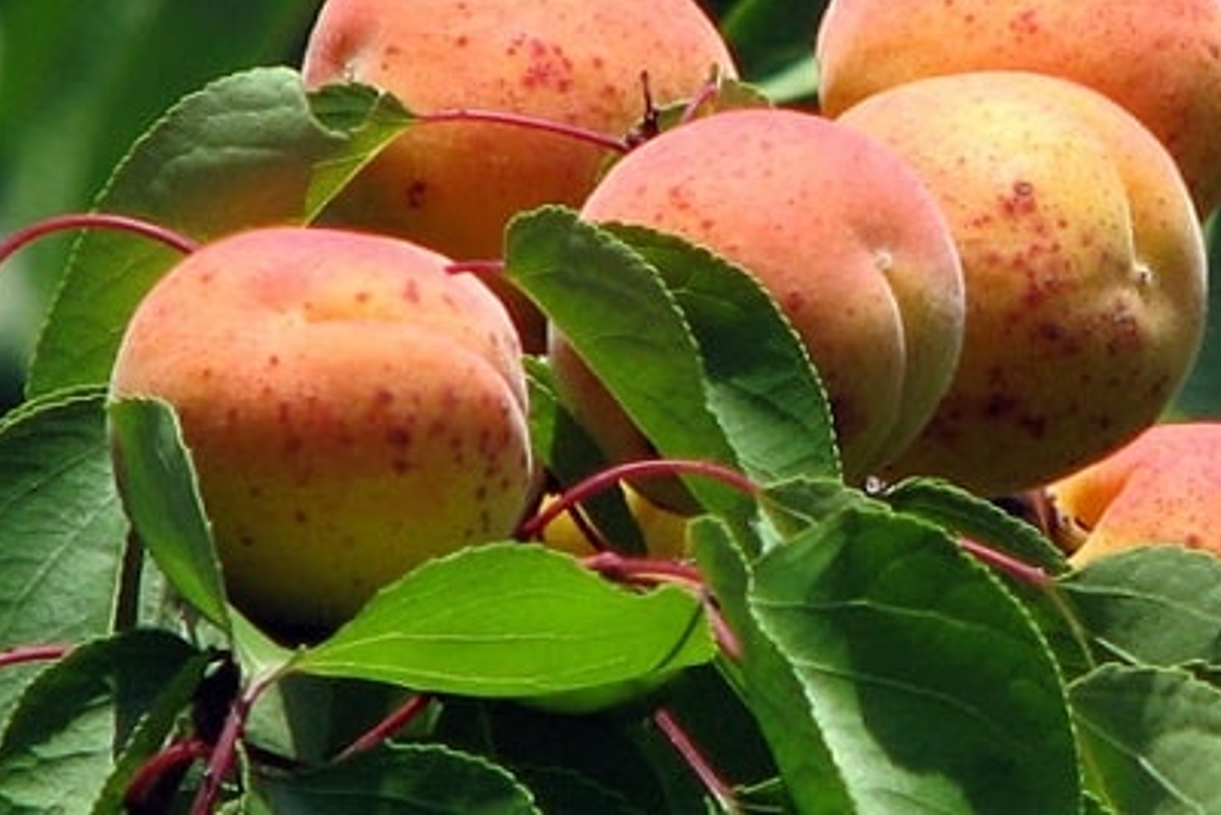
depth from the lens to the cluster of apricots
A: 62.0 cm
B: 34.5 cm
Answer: A
